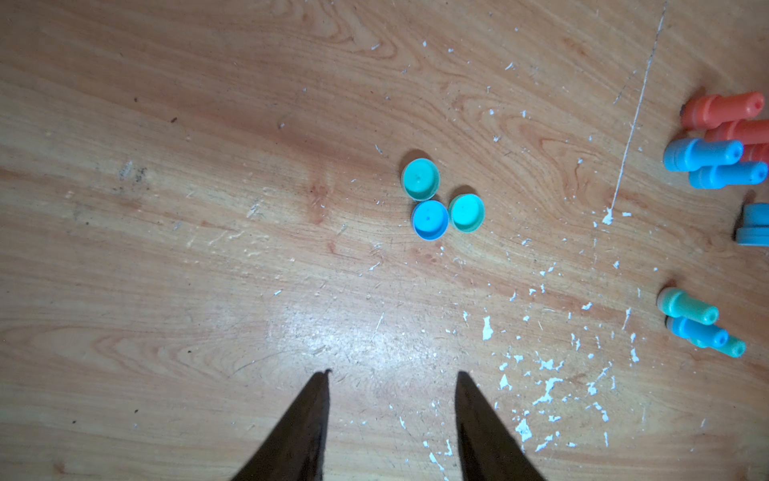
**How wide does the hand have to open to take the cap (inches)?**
1.1 inches

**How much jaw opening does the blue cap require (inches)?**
1.1 inches

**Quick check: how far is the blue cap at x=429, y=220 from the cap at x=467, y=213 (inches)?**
1.2 inches

